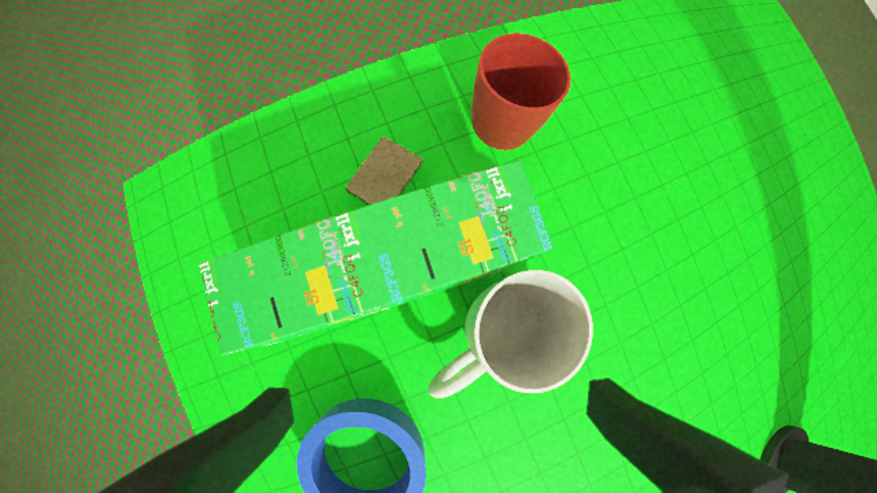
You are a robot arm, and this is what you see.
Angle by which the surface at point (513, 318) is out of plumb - 90°
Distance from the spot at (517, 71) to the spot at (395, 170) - 14.0 centimeters
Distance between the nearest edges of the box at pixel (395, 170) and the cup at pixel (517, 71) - 5.5 centimeters
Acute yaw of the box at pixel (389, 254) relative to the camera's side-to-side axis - 19°
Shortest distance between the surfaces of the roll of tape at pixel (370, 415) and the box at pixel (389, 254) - 6.5 centimeters
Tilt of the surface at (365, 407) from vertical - 1°
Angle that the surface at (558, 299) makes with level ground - 88°
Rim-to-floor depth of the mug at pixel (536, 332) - 9.5 centimeters
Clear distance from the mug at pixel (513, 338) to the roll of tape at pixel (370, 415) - 3.5 centimeters
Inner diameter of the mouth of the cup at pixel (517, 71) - 6.6 centimeters
